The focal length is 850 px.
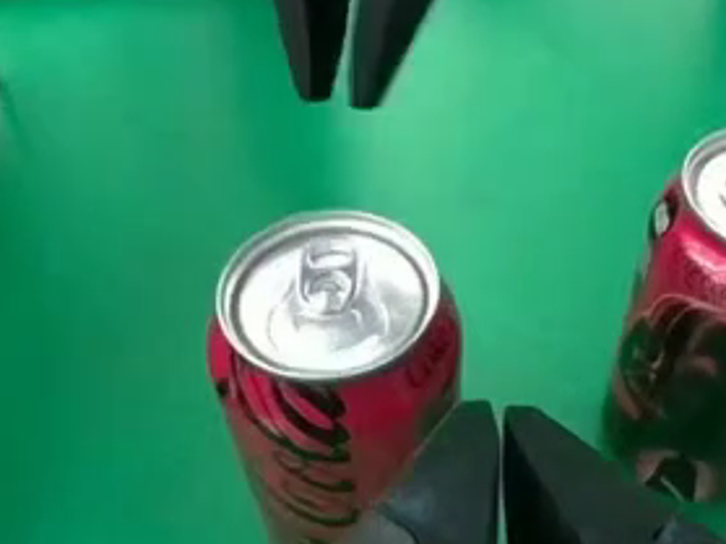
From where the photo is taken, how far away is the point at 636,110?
440mm

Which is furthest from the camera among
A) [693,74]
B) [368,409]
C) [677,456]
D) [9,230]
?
[693,74]

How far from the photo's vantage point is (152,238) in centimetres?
39.8

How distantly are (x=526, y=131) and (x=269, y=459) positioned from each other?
27.5 cm

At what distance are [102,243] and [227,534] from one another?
0.16 meters

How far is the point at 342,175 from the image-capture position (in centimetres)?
42.0

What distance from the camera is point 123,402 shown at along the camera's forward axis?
33.7 centimetres

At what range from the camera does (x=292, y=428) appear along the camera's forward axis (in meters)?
0.20

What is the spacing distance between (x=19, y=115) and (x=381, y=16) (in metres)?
0.34

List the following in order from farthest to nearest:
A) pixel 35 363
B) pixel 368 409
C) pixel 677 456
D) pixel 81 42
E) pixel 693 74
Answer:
pixel 81 42
pixel 693 74
pixel 35 363
pixel 677 456
pixel 368 409

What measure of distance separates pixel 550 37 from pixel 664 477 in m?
0.30

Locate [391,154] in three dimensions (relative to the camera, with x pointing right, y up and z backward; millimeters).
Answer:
(15, 59, -428)

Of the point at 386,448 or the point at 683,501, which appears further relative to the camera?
the point at 683,501

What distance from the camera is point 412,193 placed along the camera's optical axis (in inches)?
16.02

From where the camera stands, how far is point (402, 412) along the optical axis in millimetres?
199

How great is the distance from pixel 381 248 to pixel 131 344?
178 millimetres

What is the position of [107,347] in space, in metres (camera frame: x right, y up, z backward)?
(-0.105, -0.031, -0.356)

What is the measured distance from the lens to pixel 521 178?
0.41 m

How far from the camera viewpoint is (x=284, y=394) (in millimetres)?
193

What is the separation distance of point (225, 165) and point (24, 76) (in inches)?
5.92

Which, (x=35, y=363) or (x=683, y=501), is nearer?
(x=683, y=501)

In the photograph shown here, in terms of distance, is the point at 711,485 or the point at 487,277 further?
the point at 487,277

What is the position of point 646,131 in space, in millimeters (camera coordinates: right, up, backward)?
(147, 73, -428)
